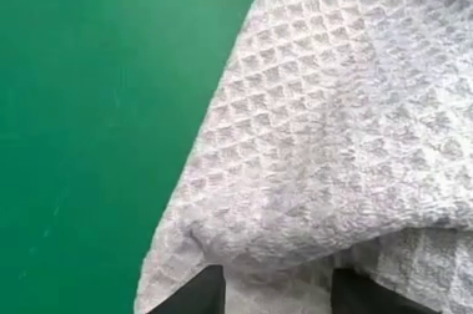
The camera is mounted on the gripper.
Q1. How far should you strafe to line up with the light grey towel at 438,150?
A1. Compared with the fingertips, the light grey towel at 438,150 sits off to the side by 37 mm to the right.

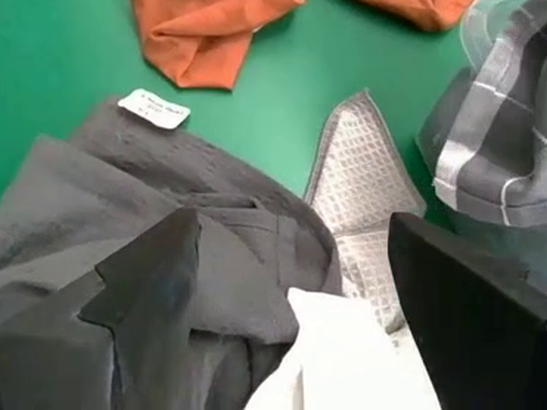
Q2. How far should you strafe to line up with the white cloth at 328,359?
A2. Compared with the fingertips, the white cloth at 328,359 sits off to the side by 36 mm to the right.

